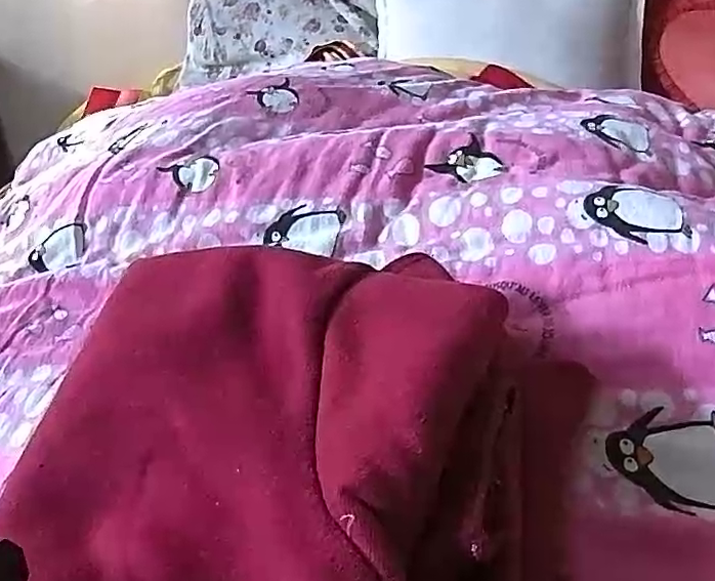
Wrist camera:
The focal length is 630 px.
The point at (371, 483) is how far from the camera? Reply in plain English. 14.3cm, roughly.
I want to know how far the point at (508, 487) is from the point at (68, 346). Reply in plain English. About 29.1cm.
Is it the point at (68, 346) or the point at (164, 261) that's farther from the camera? Reply in plain English. I think the point at (68, 346).
Along the viewing direction, how far away is the point at (508, 487)? Reply in plain English. It's roughly 15.8cm from the lens.
